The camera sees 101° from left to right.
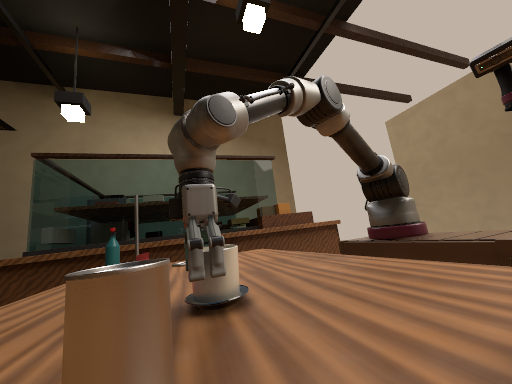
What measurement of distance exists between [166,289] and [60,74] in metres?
5.263

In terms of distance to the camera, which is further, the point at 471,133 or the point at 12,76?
the point at 471,133

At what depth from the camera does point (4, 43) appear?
9.250 ft

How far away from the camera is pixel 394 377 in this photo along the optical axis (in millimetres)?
150

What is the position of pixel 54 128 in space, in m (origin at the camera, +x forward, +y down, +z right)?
(3.747, -1.118, -3.546)

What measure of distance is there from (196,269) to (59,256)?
5.409ft

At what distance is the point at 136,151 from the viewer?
412.0 centimetres

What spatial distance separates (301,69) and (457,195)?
534.8 centimetres

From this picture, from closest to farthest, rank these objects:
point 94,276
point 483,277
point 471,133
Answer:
1. point 94,276
2. point 483,277
3. point 471,133

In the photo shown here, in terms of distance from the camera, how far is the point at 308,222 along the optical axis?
2.291m

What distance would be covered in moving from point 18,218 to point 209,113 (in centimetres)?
475.4

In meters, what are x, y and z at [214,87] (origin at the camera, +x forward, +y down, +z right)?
(4.449, -2.184, -0.867)

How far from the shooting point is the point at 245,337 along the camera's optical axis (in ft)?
0.771

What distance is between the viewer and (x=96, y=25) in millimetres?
2949

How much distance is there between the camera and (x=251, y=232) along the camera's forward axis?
1.856m

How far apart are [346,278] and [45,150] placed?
5029 mm

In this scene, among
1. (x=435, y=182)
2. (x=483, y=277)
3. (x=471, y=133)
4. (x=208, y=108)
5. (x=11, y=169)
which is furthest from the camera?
(x=435, y=182)

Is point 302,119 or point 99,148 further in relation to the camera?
point 99,148

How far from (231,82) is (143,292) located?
4.842 meters

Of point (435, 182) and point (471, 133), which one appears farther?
point (435, 182)

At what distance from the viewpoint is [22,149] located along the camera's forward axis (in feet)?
11.581

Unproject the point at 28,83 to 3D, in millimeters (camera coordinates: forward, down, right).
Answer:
(3764, -1918, -4021)

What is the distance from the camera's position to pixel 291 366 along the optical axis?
176 mm
